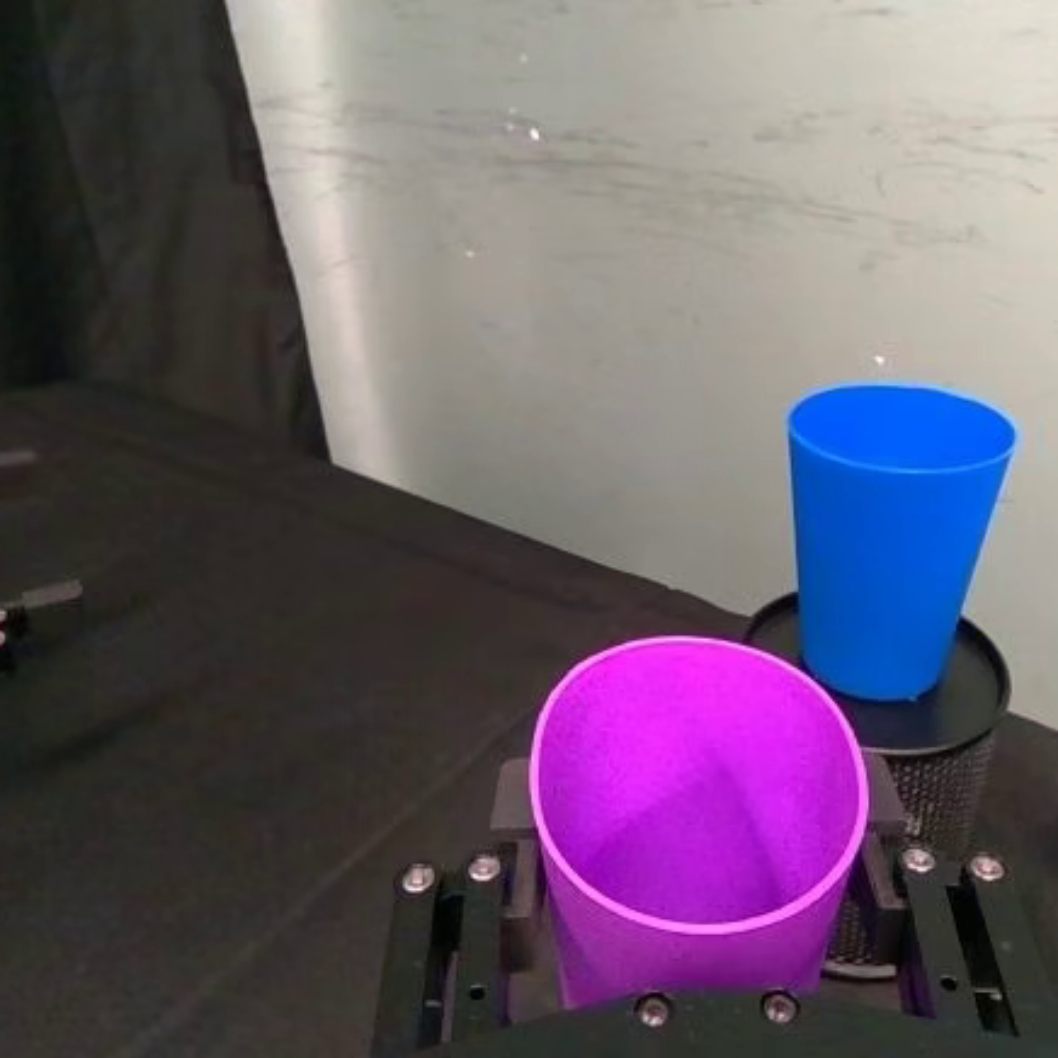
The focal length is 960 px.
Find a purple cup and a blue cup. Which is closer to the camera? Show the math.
Purple cup: pixel (700, 785), depth ≈ 16.7 cm
Blue cup: pixel (877, 561), depth ≈ 26.3 cm
Comparison: 16.7 < 26.3
Closer: purple cup
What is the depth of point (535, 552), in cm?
55.3
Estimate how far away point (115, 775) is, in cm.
39.7
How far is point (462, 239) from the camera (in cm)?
91.9
